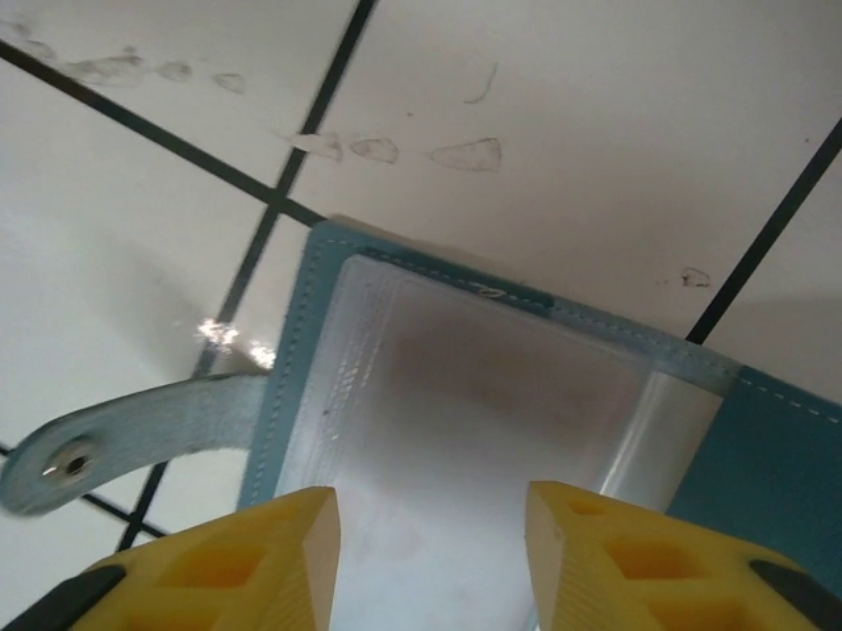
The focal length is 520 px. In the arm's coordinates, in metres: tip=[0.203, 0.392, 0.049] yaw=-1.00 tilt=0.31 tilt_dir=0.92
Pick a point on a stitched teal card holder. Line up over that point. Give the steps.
Stitched teal card holder: at (776, 460)
Going straight down, the gripper lands at: (446, 439)
Gap right in the picture ≈ 0.071 m
Gap up in the picture ≈ 0.000 m
Picture right, in the arm's axes = (cos(yaw), sin(yaw)) = (cos(-1.00), sin(-1.00)) = (0.540, -0.841)
Picture up, in the arm's axes = (-sin(yaw), cos(yaw)) = (0.841, 0.540)
Move = gap right × picture right + gap up × picture up = 0.071 × (0.540, -0.841) + 0.000 × (0.841, 0.540) = (0.038, -0.060) m
Goal = tip + move = (0.203, 0.392) + (0.038, -0.060) = (0.241, 0.332) m
Distance to move = √(0.038² + (-0.060)²) = 0.071 m
Lined up before moving (within 0.02 m)? 0.071 ≥ 0.02, so no
